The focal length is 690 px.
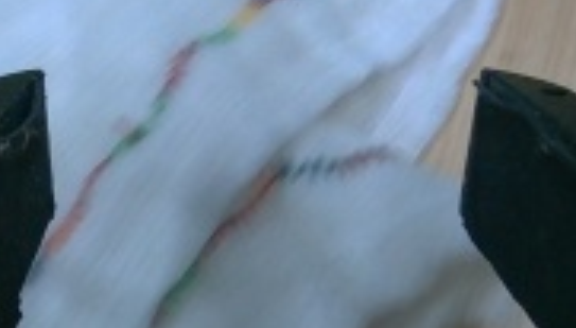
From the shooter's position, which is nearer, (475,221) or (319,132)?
(475,221)

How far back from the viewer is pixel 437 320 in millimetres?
144

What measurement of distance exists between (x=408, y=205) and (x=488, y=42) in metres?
0.047

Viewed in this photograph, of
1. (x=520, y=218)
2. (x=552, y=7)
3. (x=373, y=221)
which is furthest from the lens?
(x=552, y=7)

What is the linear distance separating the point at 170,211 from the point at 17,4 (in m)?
0.074

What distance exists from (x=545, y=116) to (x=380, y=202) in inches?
2.63

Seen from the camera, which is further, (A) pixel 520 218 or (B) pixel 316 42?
(B) pixel 316 42

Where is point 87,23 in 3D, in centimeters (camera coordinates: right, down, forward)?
(-5.1, -3.6, 17.1)

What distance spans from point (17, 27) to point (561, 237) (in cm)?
14.3

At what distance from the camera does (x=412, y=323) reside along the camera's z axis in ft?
0.473

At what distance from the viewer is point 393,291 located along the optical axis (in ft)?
0.481

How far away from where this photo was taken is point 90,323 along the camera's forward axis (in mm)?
145

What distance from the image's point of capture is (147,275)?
149 millimetres

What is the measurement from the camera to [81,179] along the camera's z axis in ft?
0.510

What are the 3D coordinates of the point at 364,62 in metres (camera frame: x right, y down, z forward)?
(0.017, -0.024, 0.163)

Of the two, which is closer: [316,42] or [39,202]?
[39,202]

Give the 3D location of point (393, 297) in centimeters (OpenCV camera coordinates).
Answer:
(2.1, 2.7, 14.6)

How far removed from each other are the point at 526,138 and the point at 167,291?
85mm

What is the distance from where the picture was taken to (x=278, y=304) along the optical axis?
146 millimetres

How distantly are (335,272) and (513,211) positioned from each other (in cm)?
5.8

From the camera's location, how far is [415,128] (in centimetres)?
16.1

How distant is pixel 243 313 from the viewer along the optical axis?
146 mm

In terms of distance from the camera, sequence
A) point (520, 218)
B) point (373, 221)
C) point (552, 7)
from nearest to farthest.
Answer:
point (520, 218) < point (373, 221) < point (552, 7)
